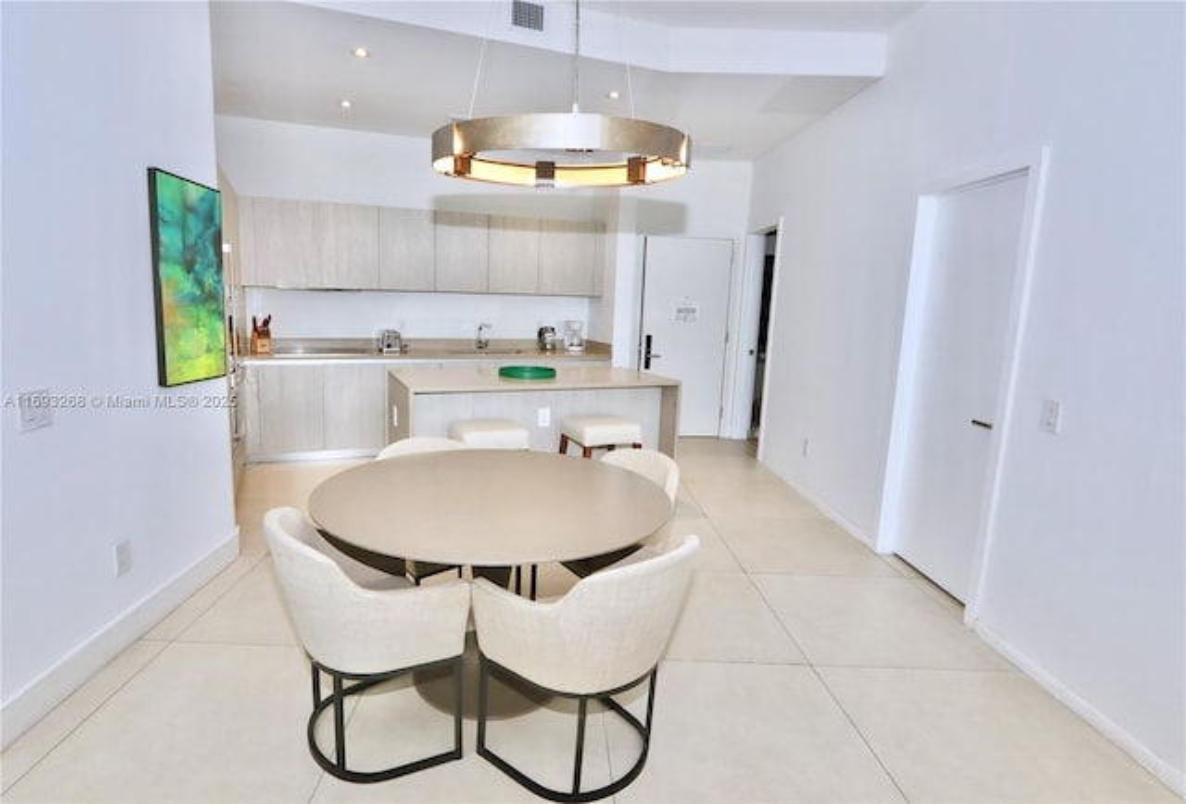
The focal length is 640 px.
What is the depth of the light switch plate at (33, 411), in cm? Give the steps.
Edges: (35, 390), (35, 430)
True span ≈ 12.7 cm
Apparent span = 430 - 390 = 40 px
Depth = focal length × true span / apparent span = 640 × 12.7 / 40 = 203.2 cm
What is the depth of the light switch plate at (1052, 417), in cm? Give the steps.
Edges: (1053, 400), (1049, 433)
True span ≈ 13.2 cm
Apparent span = √((1053 - 1049)² + (433 - 400)²) = 33 px
Depth = focal length × true span / apparent span = 640 × 13.2 / 33 = 256.0 cm
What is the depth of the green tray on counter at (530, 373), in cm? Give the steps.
Edges: (498, 372), (556, 372)
True span ≈ 39.0 cm
Apparent span = 556 - 498 = 58 px
Depth = focal length × true span / apparent span = 640 × 39.0 / 58 = 430.3 cm
